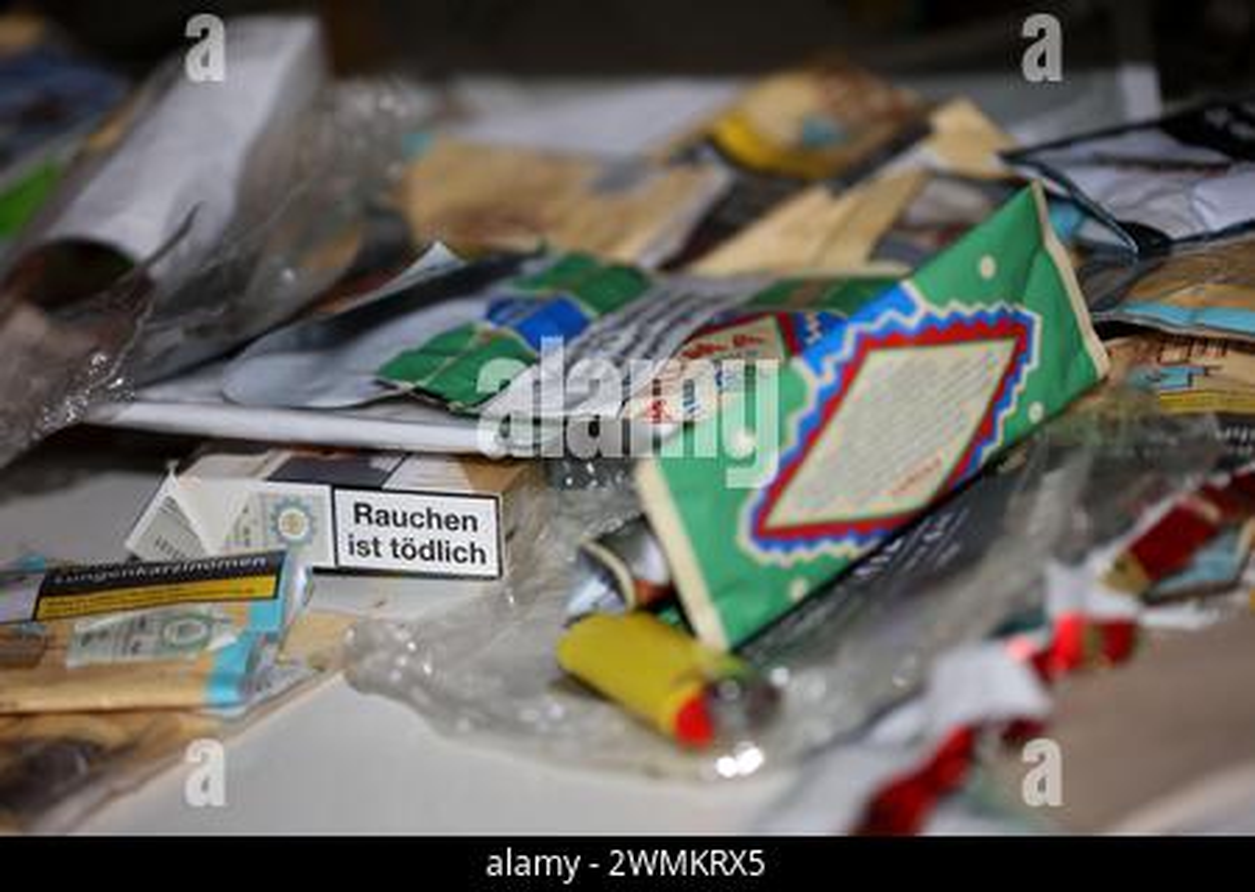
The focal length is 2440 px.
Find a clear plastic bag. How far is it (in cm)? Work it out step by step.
Pixel: (818, 639)
Opposite edges: (366, 689), (1211, 464)
Size in the image = sqrt((1211 - 366)^2 + (689 - 464)^2) = 874 px
Real size: about 20.7 cm
Distance = focal length * real size / size in the image = 2440 * 20.7 / 874 = 57.8 cm
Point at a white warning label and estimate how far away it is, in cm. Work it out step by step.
Pixel: (416, 533)
Opposite edges: (336, 525), (497, 542)
Size in the image = sqrt((497 - 336)^2 + (542 - 525)^2) = 162 px
Real size: about 4.1 cm
Distance = focal length * real size / size in the image = 2440 * 4.1 / 162 = 61.8 cm
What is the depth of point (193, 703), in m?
0.589
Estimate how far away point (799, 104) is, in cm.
84.9
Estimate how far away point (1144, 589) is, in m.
0.570
